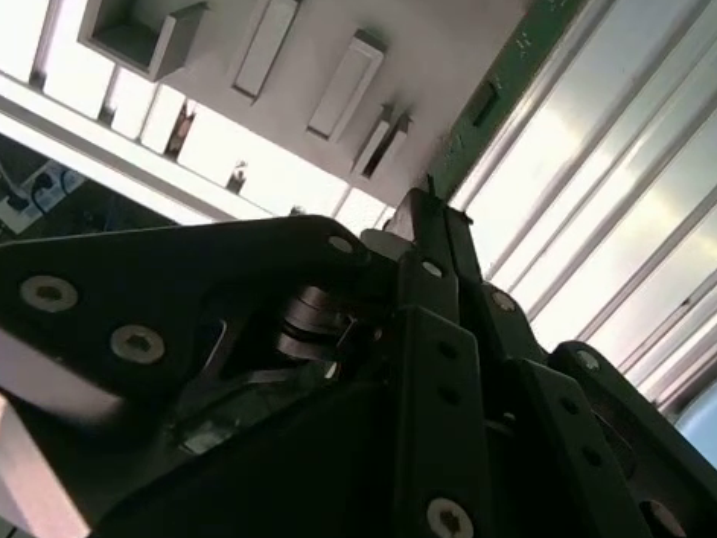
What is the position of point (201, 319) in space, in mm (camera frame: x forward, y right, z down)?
(92, -24, 8)

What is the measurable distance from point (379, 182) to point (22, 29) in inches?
8.10

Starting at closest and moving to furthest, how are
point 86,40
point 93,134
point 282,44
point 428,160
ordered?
point 86,40 → point 282,44 → point 428,160 → point 93,134

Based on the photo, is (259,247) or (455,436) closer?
(455,436)

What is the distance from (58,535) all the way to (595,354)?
0.335 feet

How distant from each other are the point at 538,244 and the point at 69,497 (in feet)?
1.065

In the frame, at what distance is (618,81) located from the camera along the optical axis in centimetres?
30.4

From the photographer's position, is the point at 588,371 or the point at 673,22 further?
the point at 673,22

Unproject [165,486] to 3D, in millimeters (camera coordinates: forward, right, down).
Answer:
(64, -20, 23)

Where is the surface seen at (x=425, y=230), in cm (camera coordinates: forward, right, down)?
(14.5, 1.6, -0.9)

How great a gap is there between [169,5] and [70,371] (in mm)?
281

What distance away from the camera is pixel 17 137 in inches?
14.09

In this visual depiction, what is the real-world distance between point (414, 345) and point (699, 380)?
0.377 m

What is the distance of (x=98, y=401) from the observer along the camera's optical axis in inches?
2.74

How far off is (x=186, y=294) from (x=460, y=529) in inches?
1.91

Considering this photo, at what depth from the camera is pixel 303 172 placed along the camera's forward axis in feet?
1.146

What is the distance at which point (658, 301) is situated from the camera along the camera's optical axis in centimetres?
36.7

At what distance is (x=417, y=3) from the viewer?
289 mm

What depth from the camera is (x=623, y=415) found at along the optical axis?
0.109 meters

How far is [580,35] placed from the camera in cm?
29.5

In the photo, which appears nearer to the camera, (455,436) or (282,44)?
(455,436)

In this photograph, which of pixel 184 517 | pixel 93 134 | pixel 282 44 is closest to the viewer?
pixel 184 517

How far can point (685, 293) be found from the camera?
0.362 m
